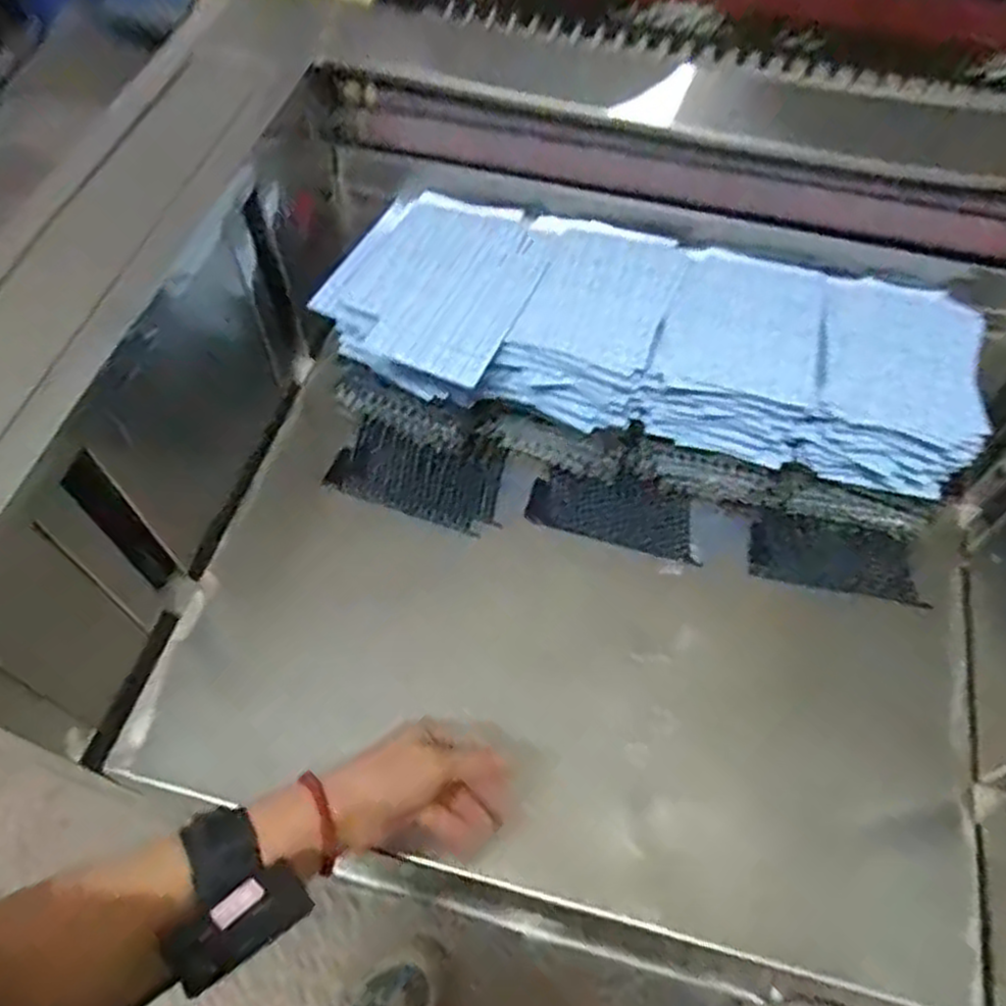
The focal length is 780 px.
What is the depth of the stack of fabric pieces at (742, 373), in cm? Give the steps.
Endpoints: (761, 260), (713, 451)
Physical size ≈ 19.1 cm
Size in the image = √((761 − 713)² + (451 − 260)²) = 197 px
Distance from the camera = focal length × physical size ÷ size in the image = 780 × 19.1 ÷ 197 = 75.6 cm
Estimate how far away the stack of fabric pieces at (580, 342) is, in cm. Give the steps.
Endpoints: (647, 237), (577, 429)
Physical size ≈ 20.3 cm
Size in the image = √((647 − 577)² + (429 − 237)²) = 204 px
Distance from the camera = focal length × physical size ÷ size in the image = 780 × 20.3 ÷ 204 = 77.6 cm
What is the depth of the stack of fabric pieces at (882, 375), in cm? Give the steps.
Endpoints: (919, 289), (884, 492)
Physical size ≈ 19.4 cm
Size in the image = √((919 − 884)² + (492 − 289)²) = 206 px
Distance from the camera = focal length × physical size ÷ size in the image = 780 × 19.4 ÷ 206 = 73.5 cm
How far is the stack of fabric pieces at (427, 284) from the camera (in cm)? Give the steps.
Endpoints: (514, 210), (411, 391)
Physical size ≈ 21.1 cm
Size in the image = √((514 − 411)² + (391 − 210)²) = 208 px
Distance from the camera = focal length × physical size ÷ size in the image = 780 × 21.1 ÷ 208 = 79.1 cm
